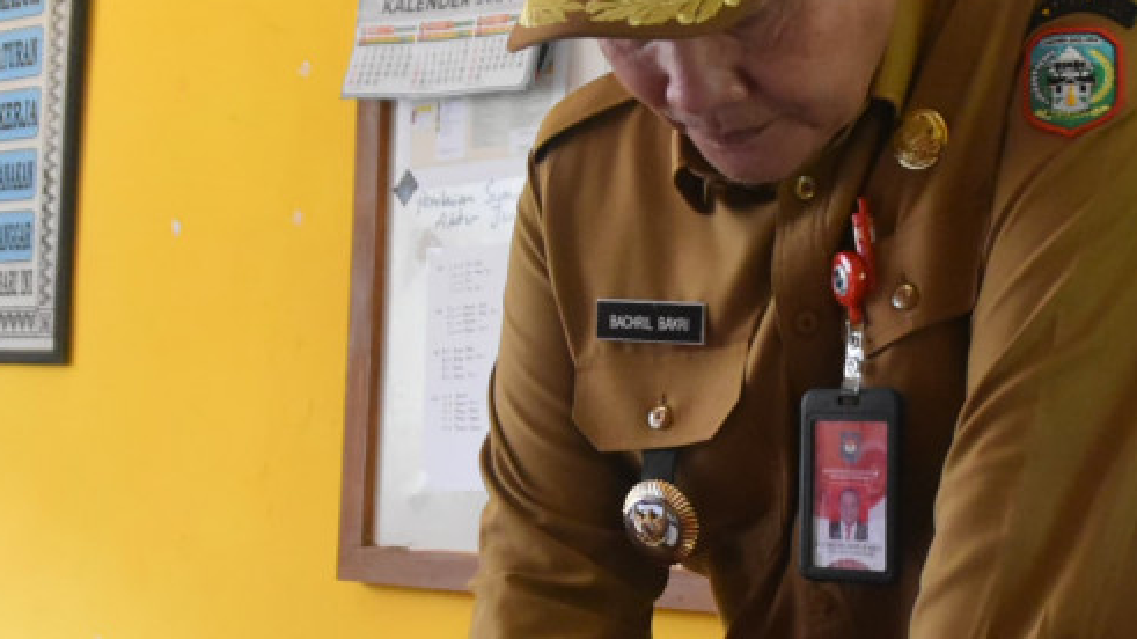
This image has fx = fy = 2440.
Check whether the width of the id card on lanyard is under 0.081 m. Yes or no?
Yes.
what depth is the id card on lanyard at
Roughly is fine. Tell me briefly.
Maybe 1.4 m.
Sanity check: how long is the id card on lanyard really? Roughly is fine. Answer in a sentence.
I'd say 0.2 m.
